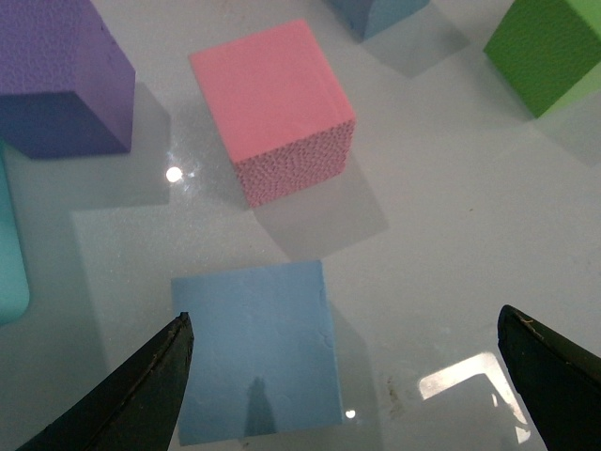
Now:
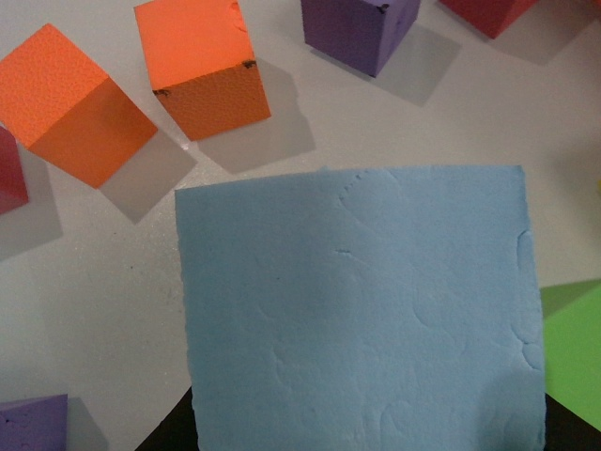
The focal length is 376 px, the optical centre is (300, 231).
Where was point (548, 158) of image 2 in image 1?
out of view
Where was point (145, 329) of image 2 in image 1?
[211, 31]
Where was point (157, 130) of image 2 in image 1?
out of view
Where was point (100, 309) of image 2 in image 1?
[170, 15]
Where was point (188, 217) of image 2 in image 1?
moved
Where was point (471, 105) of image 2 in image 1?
out of view
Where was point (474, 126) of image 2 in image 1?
out of view
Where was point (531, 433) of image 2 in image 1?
on the gripper
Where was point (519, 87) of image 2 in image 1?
out of view
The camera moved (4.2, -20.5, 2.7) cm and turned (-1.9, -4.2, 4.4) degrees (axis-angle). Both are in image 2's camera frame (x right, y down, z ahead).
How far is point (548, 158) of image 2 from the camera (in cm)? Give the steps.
Same point in image 1: out of view, so can't triangulate
Estimated depth ≈ 23.9 cm
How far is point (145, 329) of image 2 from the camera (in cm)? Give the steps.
Same point in image 1: (211, 31)
Lens distortion: small
With the camera's turn undone = (211, 31) rotated by (1.9, 4.2, -4.4) degrees = (223, 25)
Shift in y = 25 − 329 = -304 px
Pixels from centre = 25 − 231 = -206 px
Depth = (focal length × move down − pixels from centre × move ahead) ÷ shift = (376 × (-20.5) − (-206) × 2.7) ÷ (-304) = (-7708 − (-556.2)) ÷ (-304) = -7151.8 ÷ (-304) = 23.5 cm
